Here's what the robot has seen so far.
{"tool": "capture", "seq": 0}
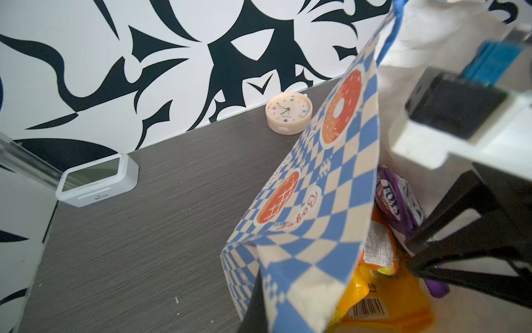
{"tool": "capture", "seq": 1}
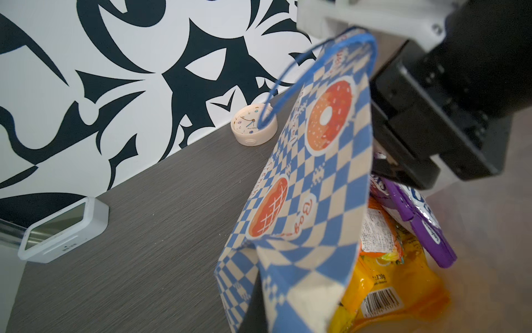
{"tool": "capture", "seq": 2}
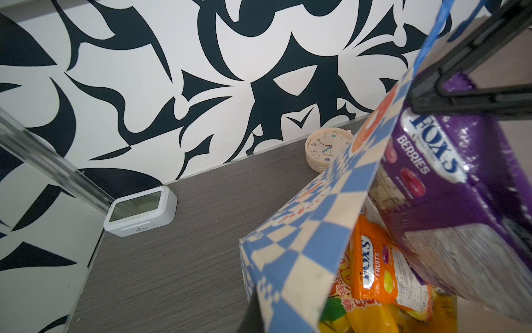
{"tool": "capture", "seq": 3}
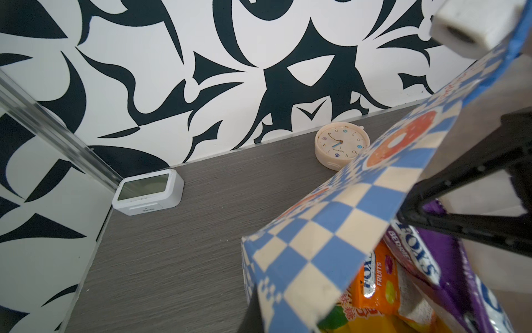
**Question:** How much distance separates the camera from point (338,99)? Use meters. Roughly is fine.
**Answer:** The depth is 0.53 m.

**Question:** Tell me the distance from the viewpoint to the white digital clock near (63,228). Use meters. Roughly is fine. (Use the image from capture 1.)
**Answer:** 0.38 m from the camera.

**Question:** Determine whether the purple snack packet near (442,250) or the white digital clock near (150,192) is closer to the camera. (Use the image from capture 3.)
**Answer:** That would be the purple snack packet.

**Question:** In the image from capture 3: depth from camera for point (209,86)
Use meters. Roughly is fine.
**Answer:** It's 0.43 m away.

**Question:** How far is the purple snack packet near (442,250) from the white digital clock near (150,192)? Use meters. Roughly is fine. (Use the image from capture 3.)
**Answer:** 0.48 m or so.

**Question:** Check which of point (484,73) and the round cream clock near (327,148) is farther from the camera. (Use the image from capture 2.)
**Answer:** The farther one is the round cream clock near (327,148).

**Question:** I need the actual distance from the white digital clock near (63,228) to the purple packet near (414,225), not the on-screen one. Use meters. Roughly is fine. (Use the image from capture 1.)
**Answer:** roughly 0.61 m

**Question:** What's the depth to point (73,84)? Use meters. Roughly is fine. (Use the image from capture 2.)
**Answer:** Looks like 0.36 m.

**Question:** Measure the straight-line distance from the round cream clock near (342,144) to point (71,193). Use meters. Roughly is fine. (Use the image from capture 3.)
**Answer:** Looks like 0.65 m.

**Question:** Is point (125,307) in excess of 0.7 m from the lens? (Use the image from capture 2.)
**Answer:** no

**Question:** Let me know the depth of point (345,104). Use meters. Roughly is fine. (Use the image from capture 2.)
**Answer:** Maybe 0.56 m.

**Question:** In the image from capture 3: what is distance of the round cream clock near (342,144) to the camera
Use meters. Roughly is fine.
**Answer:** Roughly 0.44 m from the viewpoint.

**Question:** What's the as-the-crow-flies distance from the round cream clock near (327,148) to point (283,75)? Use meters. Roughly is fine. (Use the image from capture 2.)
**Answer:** Looks like 0.20 m.

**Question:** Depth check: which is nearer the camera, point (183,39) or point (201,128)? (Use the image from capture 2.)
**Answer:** I'd say point (183,39).

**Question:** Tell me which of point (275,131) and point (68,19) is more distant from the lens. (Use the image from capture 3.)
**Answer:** Point (275,131) is deeper.

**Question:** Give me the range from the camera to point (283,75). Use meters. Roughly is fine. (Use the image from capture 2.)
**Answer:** 0.46 m, roughly.

